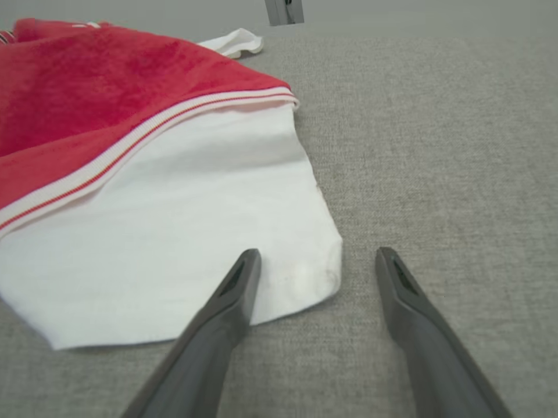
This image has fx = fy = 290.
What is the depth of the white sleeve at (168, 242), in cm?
10.7
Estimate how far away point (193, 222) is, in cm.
11.5
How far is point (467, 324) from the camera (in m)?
0.087
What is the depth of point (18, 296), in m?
0.099
